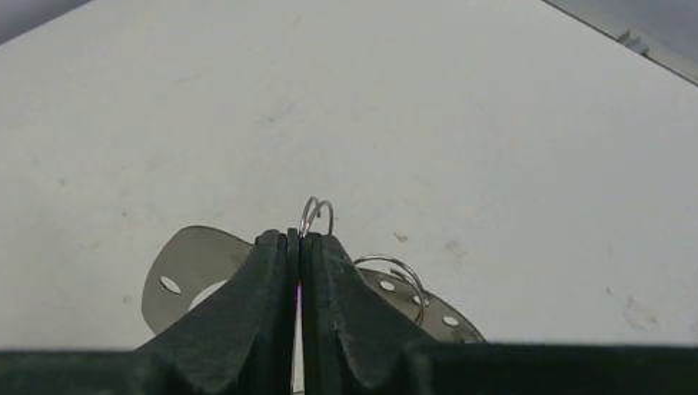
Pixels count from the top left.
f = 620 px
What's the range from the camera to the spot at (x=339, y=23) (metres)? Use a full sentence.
From where the picture was taken, the spot at (x=339, y=23) is about 0.603m away.
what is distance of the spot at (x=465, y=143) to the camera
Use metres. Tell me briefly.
From the lens, the spot at (x=465, y=143) is about 0.501m away.
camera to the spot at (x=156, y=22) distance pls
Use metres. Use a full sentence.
The z-distance from the camera to the spot at (x=156, y=22) is 0.624m.
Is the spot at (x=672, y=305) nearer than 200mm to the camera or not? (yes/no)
no
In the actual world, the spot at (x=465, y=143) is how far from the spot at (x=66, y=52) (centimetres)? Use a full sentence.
In the real scene, the spot at (x=465, y=143) and the spot at (x=66, y=52) are separated by 40.4cm, point to point.
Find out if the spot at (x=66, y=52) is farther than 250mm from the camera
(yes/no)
yes
